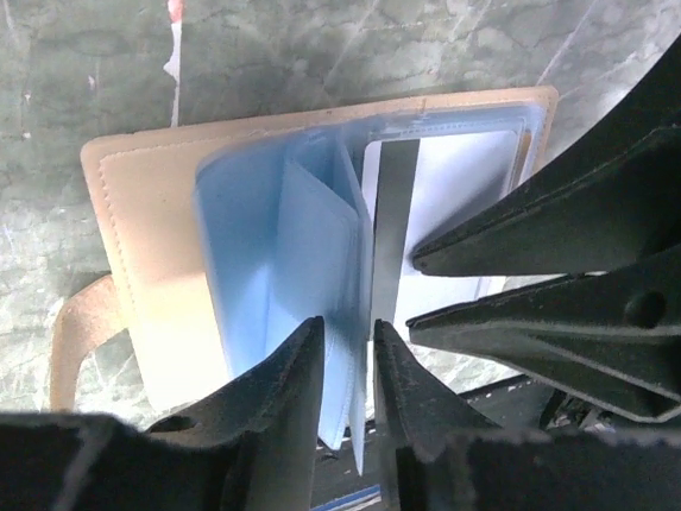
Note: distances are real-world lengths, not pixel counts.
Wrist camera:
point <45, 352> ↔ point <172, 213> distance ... 2.3 inches
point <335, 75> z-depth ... 5.9 inches
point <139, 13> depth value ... 4.7 inches
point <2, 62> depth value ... 4.5 inches
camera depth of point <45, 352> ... 6.3 inches
